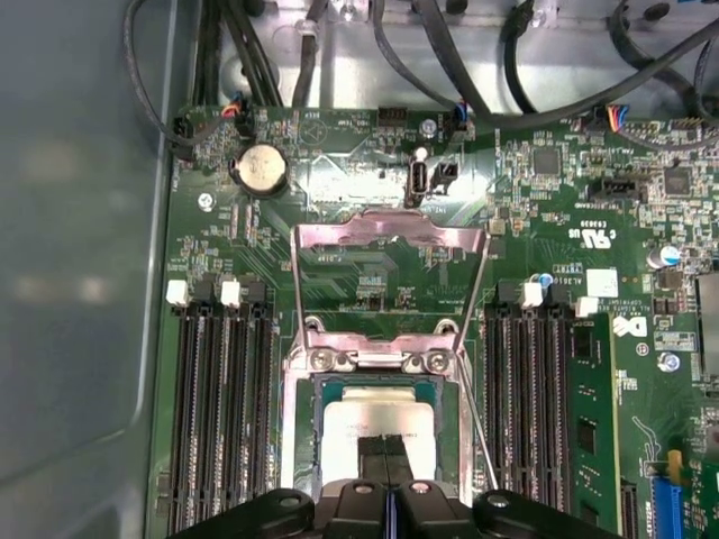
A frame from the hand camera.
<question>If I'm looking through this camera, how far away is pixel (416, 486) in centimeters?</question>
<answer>roughly 11.2 cm</answer>
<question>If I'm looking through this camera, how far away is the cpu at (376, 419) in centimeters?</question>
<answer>roughly 17.1 cm</answer>
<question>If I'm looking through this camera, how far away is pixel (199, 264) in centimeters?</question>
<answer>roughly 18.6 cm</answer>
